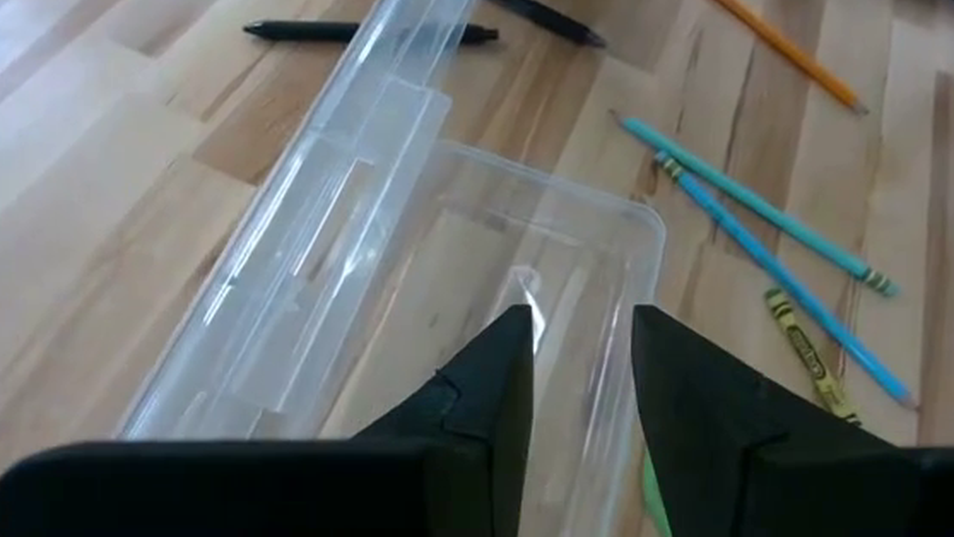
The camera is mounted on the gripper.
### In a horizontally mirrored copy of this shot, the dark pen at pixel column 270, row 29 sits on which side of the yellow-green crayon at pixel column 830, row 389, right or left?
right

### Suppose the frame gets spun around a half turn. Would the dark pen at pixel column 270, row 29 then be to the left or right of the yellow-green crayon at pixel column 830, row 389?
right

